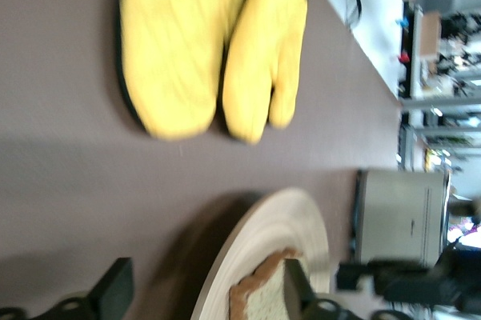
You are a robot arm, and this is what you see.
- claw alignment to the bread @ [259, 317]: Right: 4 cm / down: 10 cm.
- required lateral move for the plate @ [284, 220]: Right.
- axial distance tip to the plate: 18 cm.
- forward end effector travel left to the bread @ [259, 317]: 14 cm.
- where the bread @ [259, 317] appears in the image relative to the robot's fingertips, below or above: Below.
